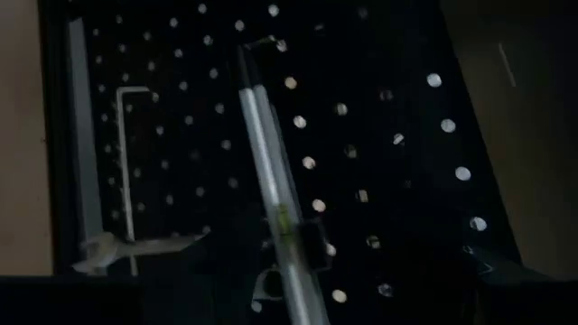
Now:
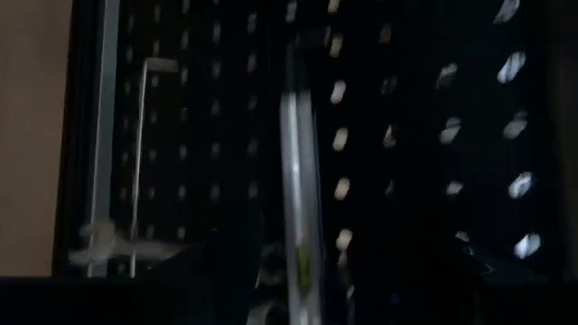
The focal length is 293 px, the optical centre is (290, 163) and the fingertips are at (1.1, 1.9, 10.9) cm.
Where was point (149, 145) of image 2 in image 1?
[133, 166]
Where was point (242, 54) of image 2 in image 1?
[204, 71]
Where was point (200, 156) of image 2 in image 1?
[182, 165]
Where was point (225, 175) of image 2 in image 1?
[207, 177]
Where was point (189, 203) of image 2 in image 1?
[177, 207]
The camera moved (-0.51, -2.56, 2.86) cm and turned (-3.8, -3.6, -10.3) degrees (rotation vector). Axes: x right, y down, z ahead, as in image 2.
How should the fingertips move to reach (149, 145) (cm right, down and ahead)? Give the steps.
In image 1: (133, 166)
Lens distortion: small
Without the rotation = (133, 166) rotated by (3.8, 3.6, 10.3) degrees = (159, 121)
Shift in y = 121 - 145 = -24 px
Pixels from centre = 121 - 163 = -42 px
Depth = (focal length * move down - pixels from centre * move ahead) / shift = (293 * (-2.56) - (-42) * 2.86) / (-24) = (-750.08 - (-120.12)) / (-24) = -629.96 / (-24) = 26.2 cm
Right of the camera = (x - centre x) * depth / focal length = (149 - 290) * 26.2 / 293 = -12.6 cm
Down from the camera = (y - centre y) * depth / focal length = (145 - 163) * 26.2 / 293 = -1.6 cm
From the fingertips = (right, down, depth) - fingertips = (-12.6, -1.6, 26.2) - (1.1, 1.9, 10.9) = (-13.7, -3.5, 15.3) cm
Is that point where the fingertips would close? no
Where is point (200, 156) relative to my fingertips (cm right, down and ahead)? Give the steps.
In image 1: (182, 165)
Lens distortion: small
Without the rotation = (182, 165) rotated by (3.8, 3.6, 10.3) degrees = (205, 128)
Shift in y = 128 - 156 = -28 px
Pixels from centre = 128 - 163 = -35 px
Depth = (focal length * move down - pixels from centre * move ahead) / shift = (293 * (-2.56) - (-35) * 2.86) / (-28) = (-750.08 - (-100.1)) / (-28) = -649.98 / (-28) = 23.2 cm
Right of the camera = (x - centre x) * depth / focal length = (200 - 290) * 23.2 / 293 = -7.1 cm
Down from the camera = (y - centre y) * depth / focal length = (156 - 163) * 23.2 / 293 = -0.6 cm
From the fingertips = (right, down, depth) - fingertips = (-7.1, -0.6, 23.2) - (1.1, 1.9, 10.9) = (-8.2, -2.5, 12.3) cm
Is that point where the fingertips would close? no
